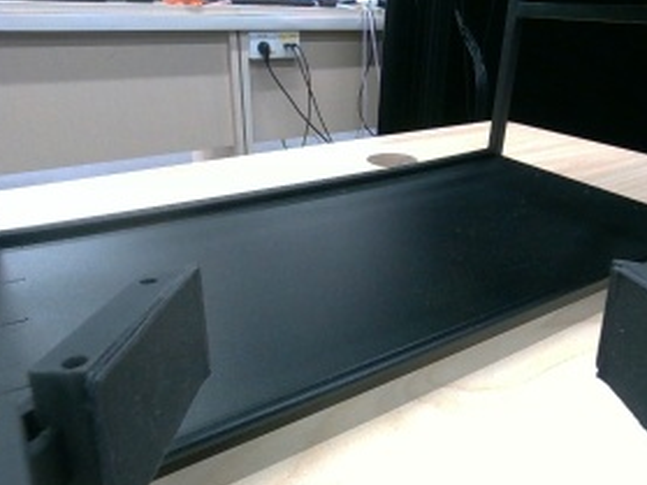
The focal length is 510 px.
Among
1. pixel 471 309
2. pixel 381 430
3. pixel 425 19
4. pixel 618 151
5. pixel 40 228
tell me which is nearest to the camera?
pixel 381 430

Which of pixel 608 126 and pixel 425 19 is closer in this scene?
pixel 608 126

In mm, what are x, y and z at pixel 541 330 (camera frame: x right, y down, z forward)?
(92, 37, 204)

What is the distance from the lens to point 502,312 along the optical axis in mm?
194

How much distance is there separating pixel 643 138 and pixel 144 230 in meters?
1.049

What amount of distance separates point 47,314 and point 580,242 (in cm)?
25.2

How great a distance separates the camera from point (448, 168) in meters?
0.371

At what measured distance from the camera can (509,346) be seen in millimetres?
196

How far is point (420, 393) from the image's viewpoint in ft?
0.574

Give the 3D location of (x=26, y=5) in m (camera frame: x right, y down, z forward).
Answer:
(-0.666, -0.533, 1.195)

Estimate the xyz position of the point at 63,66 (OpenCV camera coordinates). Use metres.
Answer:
(-0.578, -0.394, 1.178)

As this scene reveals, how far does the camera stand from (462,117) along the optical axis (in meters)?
1.384

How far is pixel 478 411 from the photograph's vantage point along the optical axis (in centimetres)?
16.7

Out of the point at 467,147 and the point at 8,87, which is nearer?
the point at 467,147

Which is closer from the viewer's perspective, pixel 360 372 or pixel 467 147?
pixel 360 372

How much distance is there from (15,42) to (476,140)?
1068 millimetres

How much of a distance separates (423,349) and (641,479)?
76 millimetres

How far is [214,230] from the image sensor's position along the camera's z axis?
271mm

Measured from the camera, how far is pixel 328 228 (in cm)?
27.5

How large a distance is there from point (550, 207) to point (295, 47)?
1273 mm

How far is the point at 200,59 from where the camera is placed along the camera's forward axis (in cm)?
130.4

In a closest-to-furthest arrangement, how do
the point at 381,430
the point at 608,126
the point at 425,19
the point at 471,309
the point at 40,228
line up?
the point at 381,430 < the point at 471,309 < the point at 40,228 < the point at 608,126 < the point at 425,19

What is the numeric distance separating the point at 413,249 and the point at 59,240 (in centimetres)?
17.8
